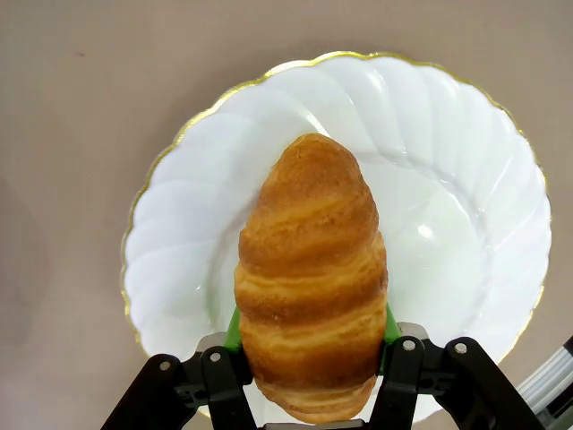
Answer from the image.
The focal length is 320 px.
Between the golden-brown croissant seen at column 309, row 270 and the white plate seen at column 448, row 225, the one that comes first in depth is the golden-brown croissant.
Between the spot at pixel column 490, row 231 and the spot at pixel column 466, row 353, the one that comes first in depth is the spot at pixel column 466, row 353.
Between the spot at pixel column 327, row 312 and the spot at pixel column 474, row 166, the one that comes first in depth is the spot at pixel column 327, row 312.
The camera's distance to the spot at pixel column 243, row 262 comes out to one hundred thirteen millimetres.
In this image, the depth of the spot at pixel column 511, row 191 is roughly one hundred twenty-five millimetres.
